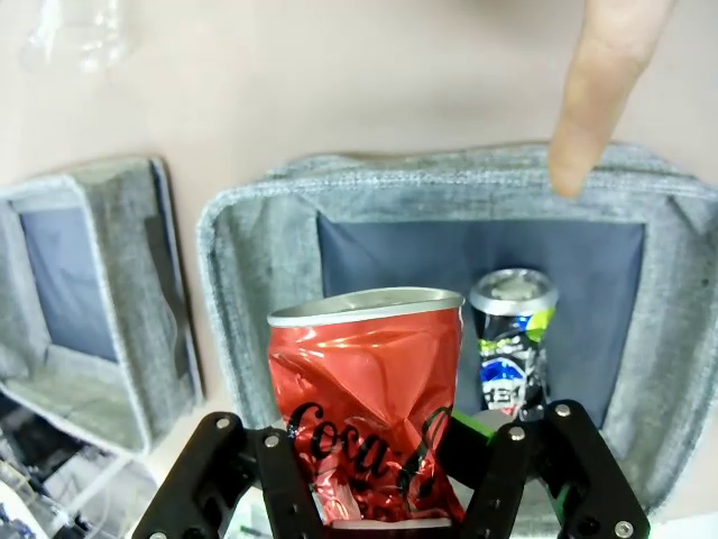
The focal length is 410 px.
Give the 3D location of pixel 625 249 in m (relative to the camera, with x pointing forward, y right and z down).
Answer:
(0.211, 0.163, -0.018)

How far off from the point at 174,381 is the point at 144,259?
101 millimetres

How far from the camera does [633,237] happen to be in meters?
0.207

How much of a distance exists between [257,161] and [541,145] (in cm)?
17.9

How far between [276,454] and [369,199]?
0.172m

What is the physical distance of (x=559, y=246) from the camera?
0.224m

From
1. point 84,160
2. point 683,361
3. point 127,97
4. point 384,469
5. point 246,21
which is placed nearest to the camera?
point 384,469

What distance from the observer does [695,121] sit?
6.95 inches

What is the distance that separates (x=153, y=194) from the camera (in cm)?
27.1

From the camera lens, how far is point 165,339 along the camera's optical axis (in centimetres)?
28.8

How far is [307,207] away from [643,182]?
7.29 inches

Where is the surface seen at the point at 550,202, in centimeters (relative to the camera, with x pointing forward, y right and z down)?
(21.5, 11.1, -4.4)

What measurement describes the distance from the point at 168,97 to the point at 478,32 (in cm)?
21.8

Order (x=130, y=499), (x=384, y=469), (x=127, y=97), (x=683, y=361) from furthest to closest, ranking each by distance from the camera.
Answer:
(x=130, y=499) > (x=127, y=97) > (x=683, y=361) > (x=384, y=469)

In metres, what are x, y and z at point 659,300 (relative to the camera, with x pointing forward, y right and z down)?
(0.208, 0.189, 0.013)

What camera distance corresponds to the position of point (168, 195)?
0.284 m

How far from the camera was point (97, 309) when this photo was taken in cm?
35.0

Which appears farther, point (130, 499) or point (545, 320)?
point (130, 499)

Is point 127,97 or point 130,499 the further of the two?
point 130,499

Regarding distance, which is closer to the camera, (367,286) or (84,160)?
(367,286)

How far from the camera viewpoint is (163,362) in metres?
0.284

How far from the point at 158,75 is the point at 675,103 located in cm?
35.4

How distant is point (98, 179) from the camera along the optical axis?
223mm
